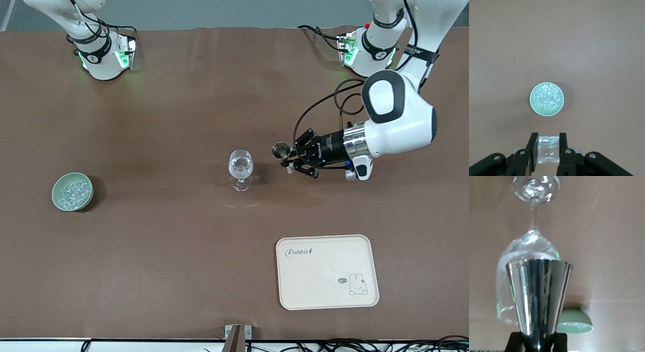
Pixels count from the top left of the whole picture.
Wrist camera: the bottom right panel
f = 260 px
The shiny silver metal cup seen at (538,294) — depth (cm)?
14.4
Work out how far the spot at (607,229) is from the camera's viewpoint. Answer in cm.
47.1
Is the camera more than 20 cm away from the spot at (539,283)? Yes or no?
no
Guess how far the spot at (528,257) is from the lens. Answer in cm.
28.8
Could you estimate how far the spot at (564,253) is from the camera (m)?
0.547
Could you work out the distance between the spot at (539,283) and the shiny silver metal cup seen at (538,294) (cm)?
0.6
